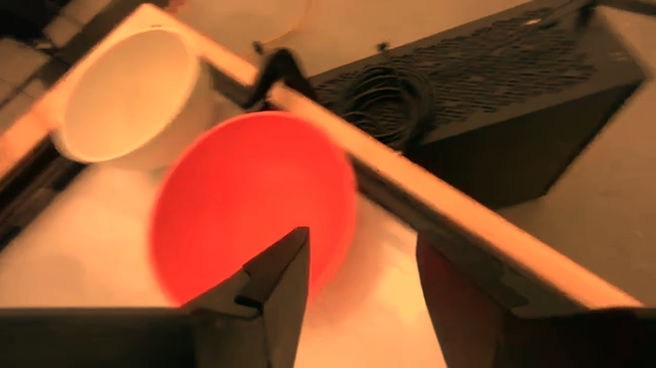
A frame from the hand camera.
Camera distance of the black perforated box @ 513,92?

562 mm.

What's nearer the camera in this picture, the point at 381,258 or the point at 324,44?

The point at 381,258.

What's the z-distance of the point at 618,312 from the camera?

40 mm.

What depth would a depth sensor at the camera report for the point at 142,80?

346 mm.

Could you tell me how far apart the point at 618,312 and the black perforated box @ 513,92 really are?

615 mm.

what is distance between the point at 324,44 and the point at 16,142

1266 mm.

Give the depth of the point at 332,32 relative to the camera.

1503 mm.

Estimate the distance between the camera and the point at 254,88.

326 mm.

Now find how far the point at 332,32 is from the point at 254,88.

1324 mm.

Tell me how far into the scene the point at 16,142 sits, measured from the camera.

422 mm.

